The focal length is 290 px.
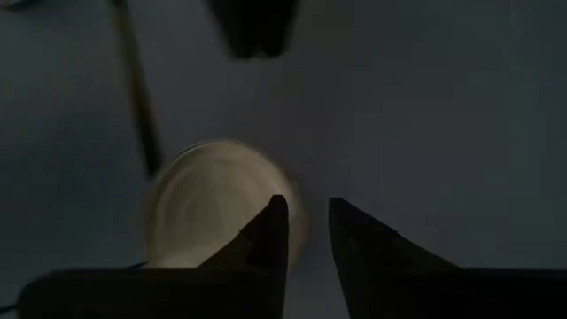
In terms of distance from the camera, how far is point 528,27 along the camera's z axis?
0.15m

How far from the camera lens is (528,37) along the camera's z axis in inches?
5.91

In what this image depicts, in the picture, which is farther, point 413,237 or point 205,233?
point 205,233

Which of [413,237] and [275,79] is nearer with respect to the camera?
[413,237]

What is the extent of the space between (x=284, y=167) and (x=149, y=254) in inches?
4.18

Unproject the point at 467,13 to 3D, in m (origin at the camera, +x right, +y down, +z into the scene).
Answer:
(0.102, -0.083, 0.159)

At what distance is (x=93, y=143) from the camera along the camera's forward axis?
0.685 ft

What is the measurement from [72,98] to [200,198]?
5.43 inches

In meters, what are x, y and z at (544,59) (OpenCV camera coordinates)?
(0.134, -0.053, 0.147)

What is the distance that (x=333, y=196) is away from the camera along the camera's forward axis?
0.540ft

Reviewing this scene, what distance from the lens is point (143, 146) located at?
198 mm

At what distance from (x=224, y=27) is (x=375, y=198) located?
0.12 m

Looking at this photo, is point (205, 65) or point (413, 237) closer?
point (413, 237)

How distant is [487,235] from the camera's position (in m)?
0.14

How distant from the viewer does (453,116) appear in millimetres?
154

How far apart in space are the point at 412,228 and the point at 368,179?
0.113ft

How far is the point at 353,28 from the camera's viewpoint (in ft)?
0.57

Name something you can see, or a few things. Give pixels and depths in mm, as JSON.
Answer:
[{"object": "tin", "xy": [208, 208], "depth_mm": 177}]
